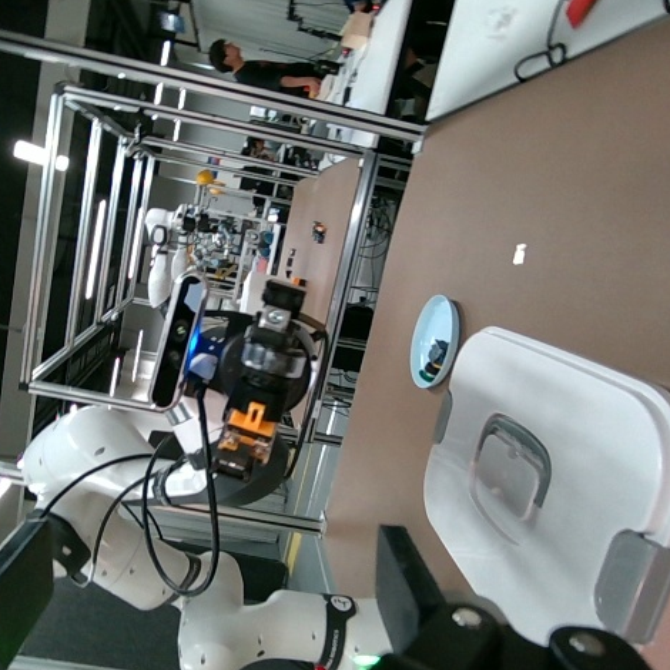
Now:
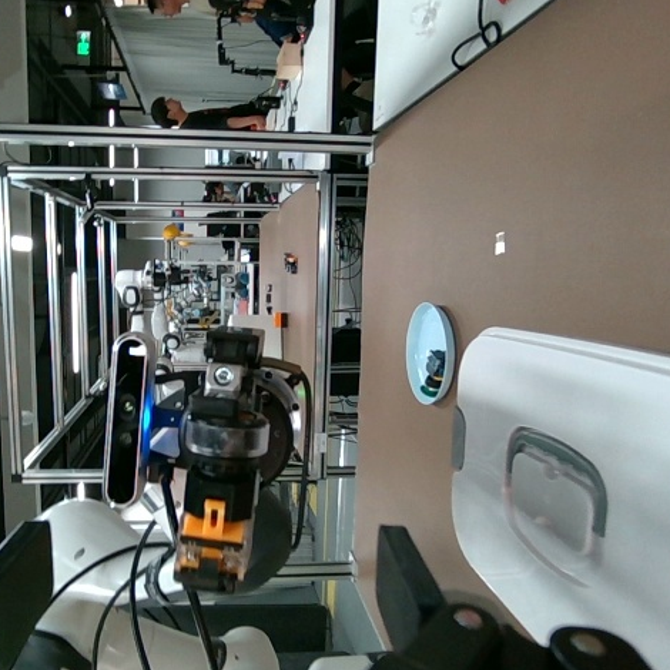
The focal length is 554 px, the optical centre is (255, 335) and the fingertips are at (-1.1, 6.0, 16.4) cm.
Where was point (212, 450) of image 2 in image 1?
[262, 367]
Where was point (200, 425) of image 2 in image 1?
[256, 347]
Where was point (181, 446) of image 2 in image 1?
[218, 370]
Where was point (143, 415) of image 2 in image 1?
[191, 339]
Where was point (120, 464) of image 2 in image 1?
[163, 376]
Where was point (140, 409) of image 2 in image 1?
[190, 334]
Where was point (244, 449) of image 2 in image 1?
[285, 371]
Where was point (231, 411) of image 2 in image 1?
[280, 341]
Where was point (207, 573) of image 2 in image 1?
[240, 455]
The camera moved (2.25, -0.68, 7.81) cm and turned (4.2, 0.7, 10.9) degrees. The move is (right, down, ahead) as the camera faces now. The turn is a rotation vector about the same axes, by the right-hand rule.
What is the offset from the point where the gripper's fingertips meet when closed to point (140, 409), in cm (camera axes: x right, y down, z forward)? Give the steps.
Same point in image 1: (190, 334)
Lens distortion: small
Corrected for the turn = (190, 334) rotated by (-4.2, -0.7, -10.9) degrees = (188, 387)
Parallax in x = 188 - 140 = 48 px
Pixels from centre = 188 - 255 = -67 px
Depth = (focal length × move right - pixels from centre × move ahead) / parallax = (554 × 2.25 - (-67) × 7.81) / 48 = (1246.5 - (-523.27)) / 48 = 1769.77 / 48 = 36.9 cm
Right of the camera = (x - centre x) × depth / focal length = (140 - 255) × 36.9 / 554 = -7.7 cm
Down from the camera = (y - centre y) × depth / focal length = (409 - 335) × 36.9 / 554 = 4.9 cm
Offset = (right, down, depth) - fingertips = (-7.7, 4.9, 36.9) - (-1.1, 6.0, 16.4) = (-6.6, -1.1, 20.5) cm
Between the fingers? no
